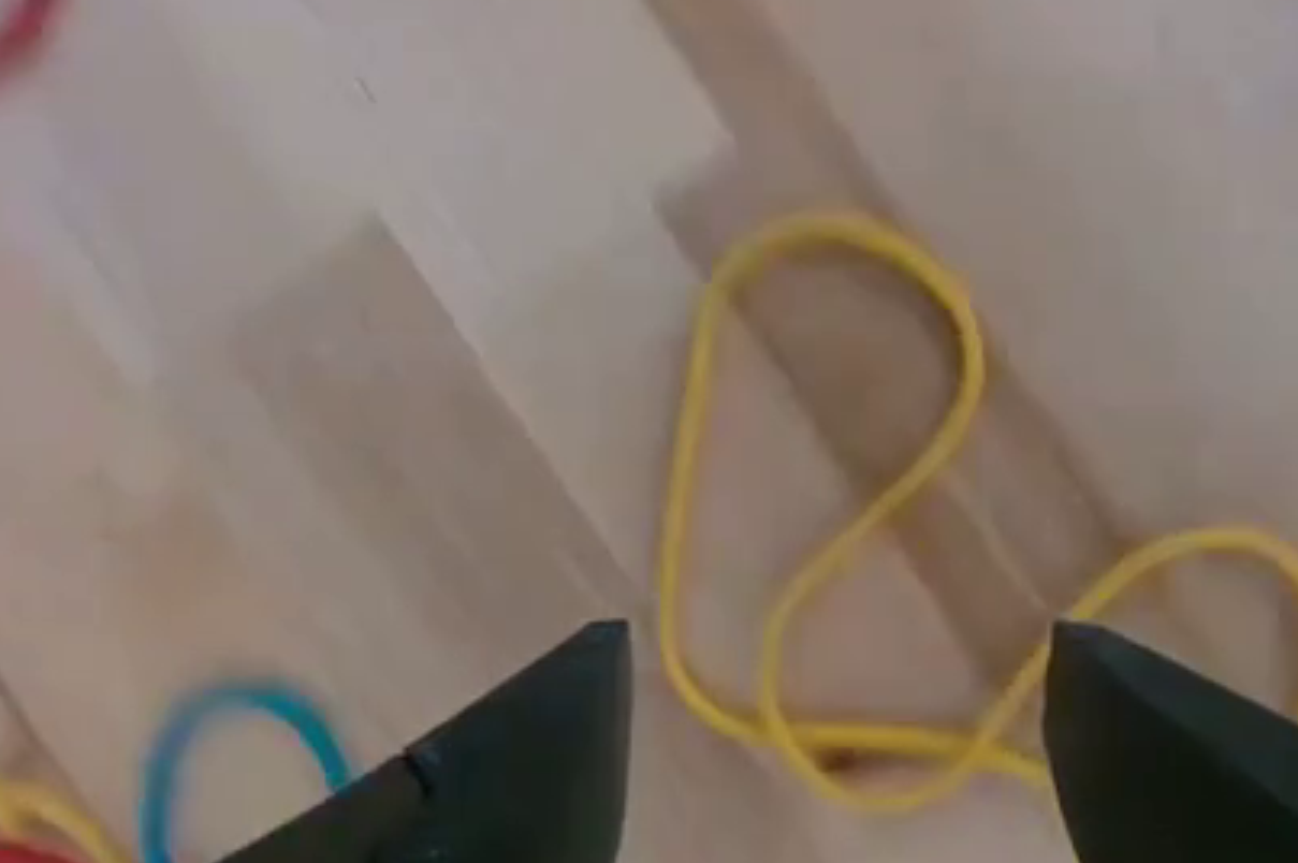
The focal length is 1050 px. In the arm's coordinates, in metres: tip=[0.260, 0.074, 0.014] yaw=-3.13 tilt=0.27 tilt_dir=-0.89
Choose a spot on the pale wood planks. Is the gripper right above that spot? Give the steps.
Pale wood planks: at (1119, 217)
Going straight down, the gripper lands at: (879, 611)
Offset right in the image ≈ 0.028 m
Offset up in the image ≈ 0.049 m
Image right, in the arm's axes = (cos(yaw), sin(yaw)) = (cos(-3.13), sin(-3.13)) = (-1.000, -0.012)
Image up, in the arm's axes = (-sin(yaw), cos(yaw)) = (0.012, -1.000)
Move = offset right × image right + offset up × image up = 0.028 × (-1.000, -0.012) + 0.049 × (0.012, -1.000) = (-0.027, -0.049) m
Target = tip + move = (0.260, 0.074) + (-0.027, -0.049) = (0.233, 0.025) m
Length of the move = √((-0.027)² + (-0.049)²) = 0.056 m
Lined up (within 0.02 m)? 0.056 ≥ 0.02, so no
